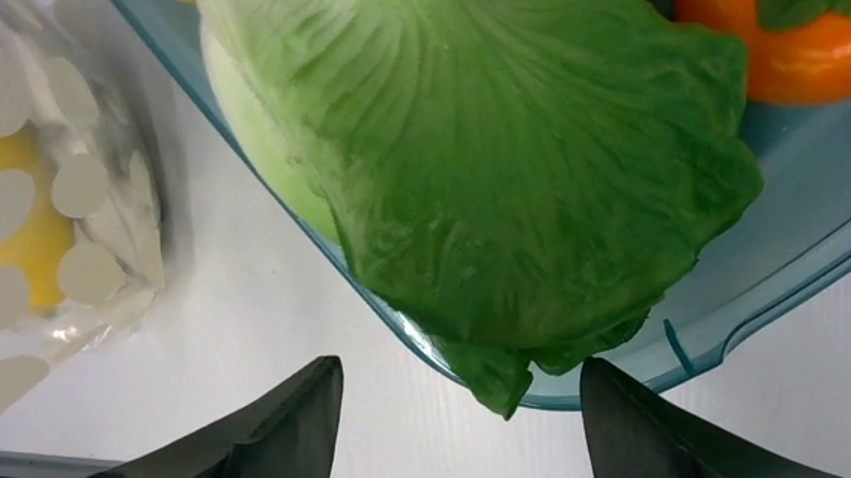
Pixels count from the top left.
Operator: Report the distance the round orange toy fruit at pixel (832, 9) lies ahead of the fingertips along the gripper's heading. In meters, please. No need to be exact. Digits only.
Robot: 0.10
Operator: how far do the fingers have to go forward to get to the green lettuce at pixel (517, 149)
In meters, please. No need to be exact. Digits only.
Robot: 0.03
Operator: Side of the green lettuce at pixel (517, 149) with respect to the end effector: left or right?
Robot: right
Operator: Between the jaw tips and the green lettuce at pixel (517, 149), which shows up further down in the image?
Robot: the jaw tips
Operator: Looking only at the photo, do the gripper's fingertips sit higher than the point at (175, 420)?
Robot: yes
